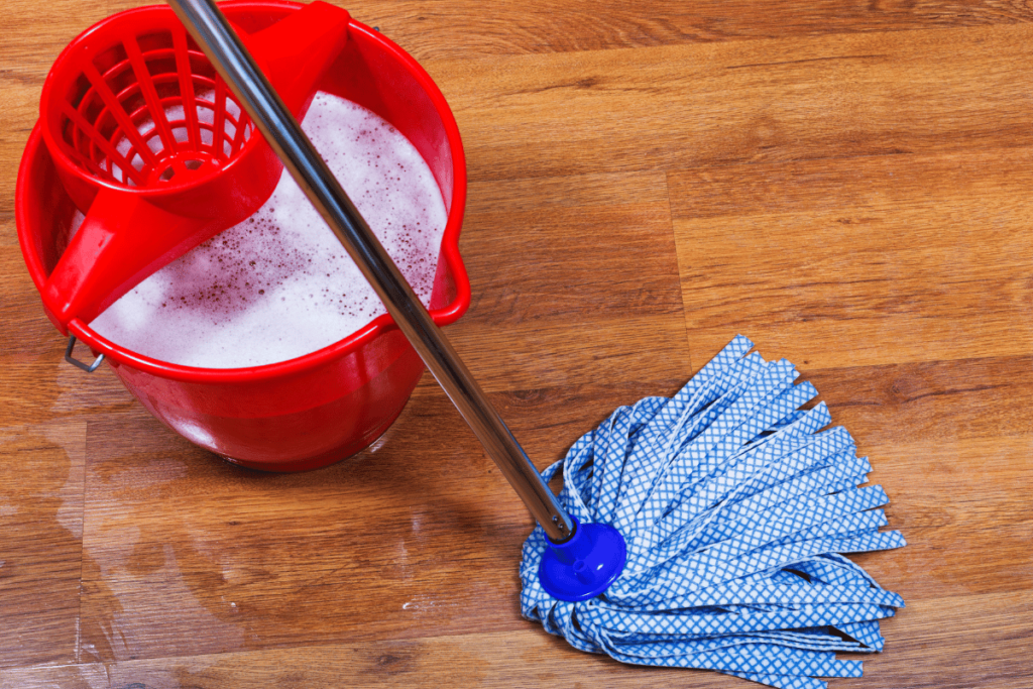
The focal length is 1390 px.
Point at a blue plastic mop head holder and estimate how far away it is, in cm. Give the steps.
Position in the image: (583, 562)
Edge pixels: (544, 588), (621, 536)
Span in pixels = sqrt((621 - 544)^2 + (588 - 536)^2) = 93 px
Real span ≈ 6.5 cm
Depth = focal length * real span / span in pixels = 1390 * 6.5 / 93 = 97.2 cm
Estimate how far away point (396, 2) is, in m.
1.163
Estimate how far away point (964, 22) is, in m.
1.183
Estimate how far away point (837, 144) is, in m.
1.139
